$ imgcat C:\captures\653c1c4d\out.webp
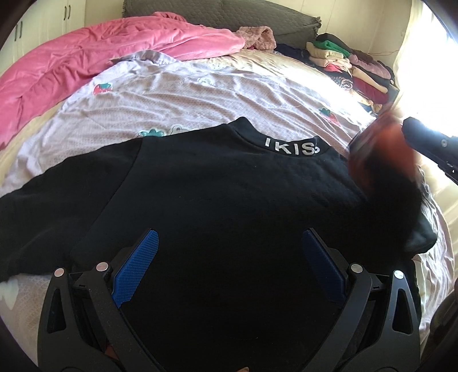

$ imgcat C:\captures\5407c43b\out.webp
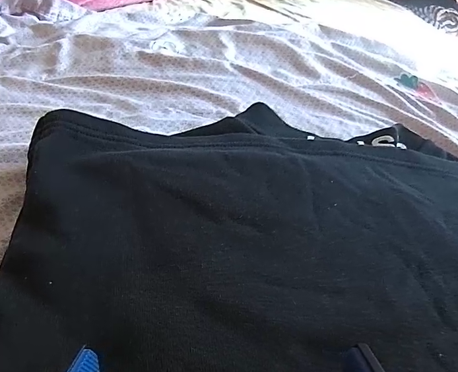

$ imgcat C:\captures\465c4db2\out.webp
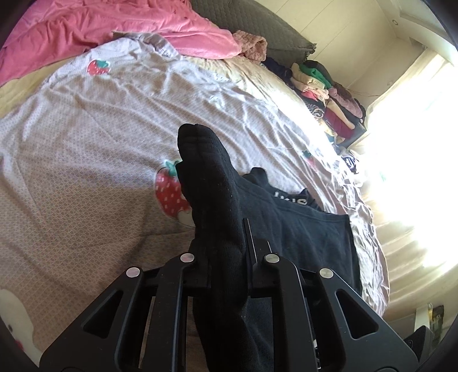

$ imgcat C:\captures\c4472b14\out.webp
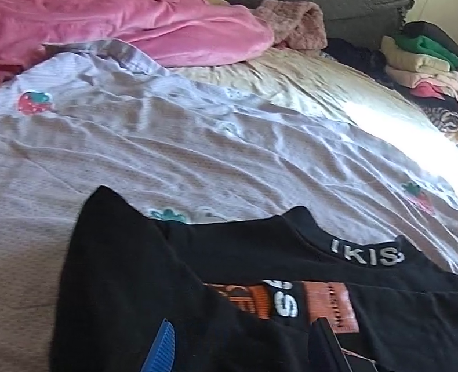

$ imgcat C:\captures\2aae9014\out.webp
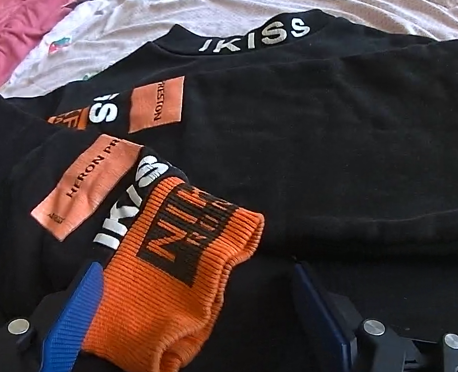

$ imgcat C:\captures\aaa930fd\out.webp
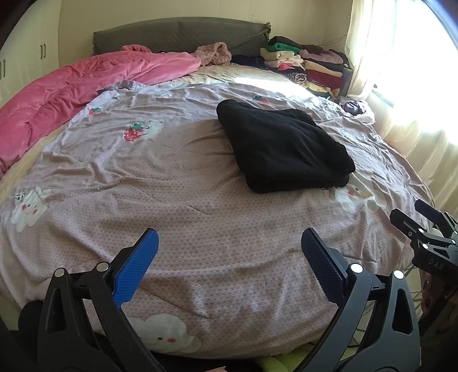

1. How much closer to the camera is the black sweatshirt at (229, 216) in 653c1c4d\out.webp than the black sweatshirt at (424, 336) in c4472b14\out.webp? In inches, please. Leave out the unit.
4.0
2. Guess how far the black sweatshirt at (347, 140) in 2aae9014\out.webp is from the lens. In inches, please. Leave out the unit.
5.9
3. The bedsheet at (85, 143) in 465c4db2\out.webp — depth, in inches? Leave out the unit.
5.7
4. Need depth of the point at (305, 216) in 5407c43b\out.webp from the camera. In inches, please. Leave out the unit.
7.7
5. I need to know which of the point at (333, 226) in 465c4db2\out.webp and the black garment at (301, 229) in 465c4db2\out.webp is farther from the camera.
point at (333, 226) in 465c4db2\out.webp
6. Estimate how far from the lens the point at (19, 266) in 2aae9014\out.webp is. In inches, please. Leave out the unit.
5.3
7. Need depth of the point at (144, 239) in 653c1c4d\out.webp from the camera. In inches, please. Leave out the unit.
3.7
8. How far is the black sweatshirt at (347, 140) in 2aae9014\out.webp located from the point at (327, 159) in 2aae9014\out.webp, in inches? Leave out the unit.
0.7
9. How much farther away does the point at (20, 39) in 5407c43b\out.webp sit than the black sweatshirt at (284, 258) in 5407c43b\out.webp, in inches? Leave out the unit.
13.0
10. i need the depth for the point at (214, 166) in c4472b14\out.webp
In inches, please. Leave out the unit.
15.2
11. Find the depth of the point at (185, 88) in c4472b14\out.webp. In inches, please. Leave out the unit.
23.0
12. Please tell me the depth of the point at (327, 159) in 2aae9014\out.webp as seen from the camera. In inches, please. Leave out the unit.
5.7
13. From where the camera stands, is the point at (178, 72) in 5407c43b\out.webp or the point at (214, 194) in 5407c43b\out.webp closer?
point at (214, 194) in 5407c43b\out.webp
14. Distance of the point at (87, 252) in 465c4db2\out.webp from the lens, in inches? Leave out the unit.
3.9
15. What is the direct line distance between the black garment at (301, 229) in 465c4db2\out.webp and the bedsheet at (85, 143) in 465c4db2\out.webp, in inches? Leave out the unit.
11.7
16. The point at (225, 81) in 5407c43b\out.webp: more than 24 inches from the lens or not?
no
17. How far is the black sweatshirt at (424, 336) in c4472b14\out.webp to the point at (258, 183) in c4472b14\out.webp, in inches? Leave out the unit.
8.8
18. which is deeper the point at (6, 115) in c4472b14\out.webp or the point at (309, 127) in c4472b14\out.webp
point at (309, 127) in c4472b14\out.webp
